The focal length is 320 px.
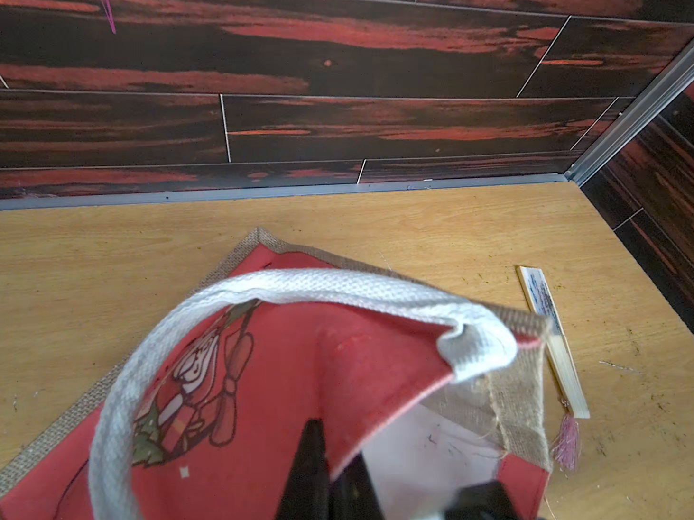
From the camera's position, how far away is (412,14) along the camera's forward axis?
0.369 metres

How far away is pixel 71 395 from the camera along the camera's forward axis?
0.319 m

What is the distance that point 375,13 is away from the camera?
357mm

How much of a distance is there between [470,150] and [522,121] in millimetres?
88

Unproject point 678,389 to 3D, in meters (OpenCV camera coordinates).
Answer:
(0.464, 0.171, 0.490)

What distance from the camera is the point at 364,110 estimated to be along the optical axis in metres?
0.456

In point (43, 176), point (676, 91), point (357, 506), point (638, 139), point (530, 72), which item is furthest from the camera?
point (638, 139)

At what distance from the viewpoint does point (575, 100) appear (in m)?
0.558

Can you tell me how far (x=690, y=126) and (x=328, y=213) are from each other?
59.7cm

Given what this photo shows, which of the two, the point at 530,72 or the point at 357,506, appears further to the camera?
the point at 530,72

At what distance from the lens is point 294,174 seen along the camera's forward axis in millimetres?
524

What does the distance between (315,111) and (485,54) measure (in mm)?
236

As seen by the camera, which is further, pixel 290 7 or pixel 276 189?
pixel 276 189

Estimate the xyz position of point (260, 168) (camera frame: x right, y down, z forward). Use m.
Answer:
(-0.138, -0.136, 0.493)

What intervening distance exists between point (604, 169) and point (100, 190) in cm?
91.5

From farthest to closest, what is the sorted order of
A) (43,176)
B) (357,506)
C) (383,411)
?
(43,176) → (383,411) → (357,506)

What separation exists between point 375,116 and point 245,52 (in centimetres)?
19.9

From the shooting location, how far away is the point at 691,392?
0.492 m

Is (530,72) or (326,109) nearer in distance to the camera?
(326,109)

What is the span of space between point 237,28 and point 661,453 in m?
0.695

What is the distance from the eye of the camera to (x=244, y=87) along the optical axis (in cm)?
38.3

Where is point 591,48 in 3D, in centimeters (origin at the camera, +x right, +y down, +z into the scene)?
(34.6, -28.4, 47.9)

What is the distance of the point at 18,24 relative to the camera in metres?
0.277
